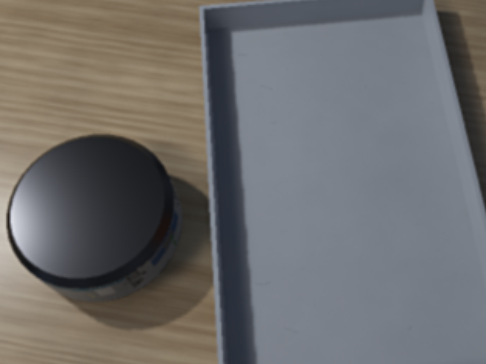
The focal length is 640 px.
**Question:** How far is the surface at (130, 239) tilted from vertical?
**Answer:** Around 90 degrees.

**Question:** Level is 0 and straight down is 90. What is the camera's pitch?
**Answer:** Around 65 degrees.

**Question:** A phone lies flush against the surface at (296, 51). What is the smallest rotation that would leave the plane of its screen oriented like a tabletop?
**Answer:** Around 0 degrees.

